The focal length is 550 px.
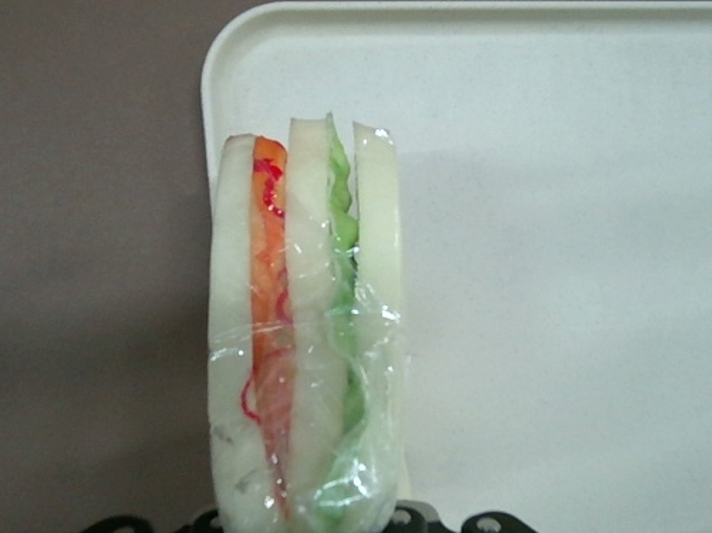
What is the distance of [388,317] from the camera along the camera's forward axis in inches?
4.36

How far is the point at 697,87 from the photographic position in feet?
0.825

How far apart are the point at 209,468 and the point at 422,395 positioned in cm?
9.5

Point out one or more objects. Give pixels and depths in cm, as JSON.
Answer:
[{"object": "wrapped triangular sandwich", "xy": [306, 367], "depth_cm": 10.7}, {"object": "cream tray", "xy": [623, 236], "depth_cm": 25.0}]

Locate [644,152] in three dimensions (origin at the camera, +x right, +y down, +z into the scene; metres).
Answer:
(0.136, -0.054, 0.250)

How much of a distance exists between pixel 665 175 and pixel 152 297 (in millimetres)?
238

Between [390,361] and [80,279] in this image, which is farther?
[80,279]

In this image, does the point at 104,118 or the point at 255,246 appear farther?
the point at 104,118

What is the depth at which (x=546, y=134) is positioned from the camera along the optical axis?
0.245 metres

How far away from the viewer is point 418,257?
241mm

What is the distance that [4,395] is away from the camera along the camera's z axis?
0.755 ft

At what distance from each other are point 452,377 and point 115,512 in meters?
0.151

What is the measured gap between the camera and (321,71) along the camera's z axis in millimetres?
235

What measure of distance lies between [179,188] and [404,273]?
101 mm

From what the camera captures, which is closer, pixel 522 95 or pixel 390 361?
pixel 390 361

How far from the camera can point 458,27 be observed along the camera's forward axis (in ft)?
0.786

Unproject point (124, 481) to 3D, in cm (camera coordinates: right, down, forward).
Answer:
(-9.5, 8.9, 23.5)

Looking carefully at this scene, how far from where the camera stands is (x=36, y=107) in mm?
227
